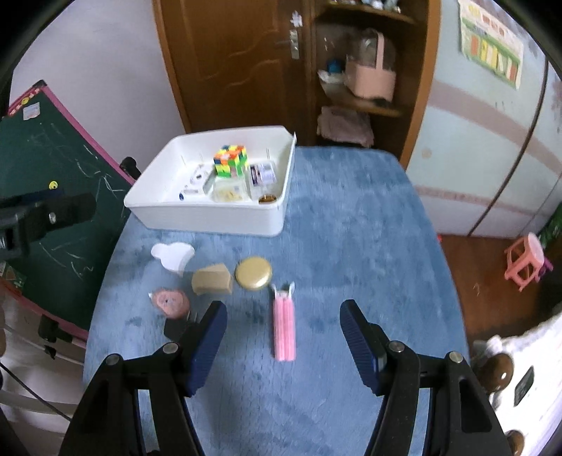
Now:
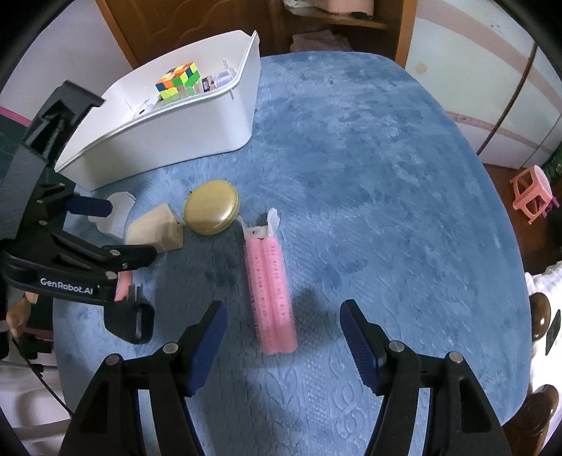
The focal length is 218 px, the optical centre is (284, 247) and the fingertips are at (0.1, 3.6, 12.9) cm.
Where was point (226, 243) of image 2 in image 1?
[261, 297]
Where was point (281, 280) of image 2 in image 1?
[292, 324]
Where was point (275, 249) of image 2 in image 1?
[291, 306]
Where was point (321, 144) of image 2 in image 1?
[326, 242]
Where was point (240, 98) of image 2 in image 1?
[282, 207]
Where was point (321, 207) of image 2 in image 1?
[319, 284]
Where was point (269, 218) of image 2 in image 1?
[290, 288]
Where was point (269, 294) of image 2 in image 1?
[284, 332]
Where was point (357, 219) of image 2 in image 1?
[339, 294]
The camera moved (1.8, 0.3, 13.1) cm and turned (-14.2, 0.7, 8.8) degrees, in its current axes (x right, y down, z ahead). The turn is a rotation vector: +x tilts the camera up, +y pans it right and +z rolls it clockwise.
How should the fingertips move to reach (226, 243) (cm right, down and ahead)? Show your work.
Same point in image 1: (261, 297)
Lens distortion: small
With the camera's turn undone = (261, 297) rotated by (14.2, -0.7, -8.8) degrees = (263, 245)
Disparity in x = 263 - 226 = 37 px
Pixels from centre = 263 - 284 = -21 px
Depth = (focal length × move right - pixels from centre × move ahead) / disparity = (218 × 1.8 - (-21) × 13.1) / 37 = (392.4 - (-275.1)) / 37 = 667.5 / 37 = 18.0 cm
Right of the camera ≈ -5.0 cm
Down from the camera ≈ -0.4 cm
Offset = (right, down, depth) - fingertips = (-5.0, -0.4, 18.0) - (0.1, 3.6, 12.9) = (-5.1, -4.0, 5.1) cm
Between the fingers? no
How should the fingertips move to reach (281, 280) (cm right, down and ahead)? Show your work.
Same point in image 1: (292, 324)
Lens distortion: too large to triangulate
Depth by eye ≈ 14.6 cm
Right of the camera = (x - centre x) × depth / focal length = (281 - 284) × 14.6 / 218 = -0.2 cm
Down from the camera = (y - centre y) × depth / focal length = (280 - 247) × 14.6 / 218 = 2.2 cm
Offset = (right, down, depth) - fingertips = (-0.2, 2.2, 14.6) - (0.1, 3.6, 12.9) = (-0.3, -1.4, 1.7) cm
Between the fingers? no
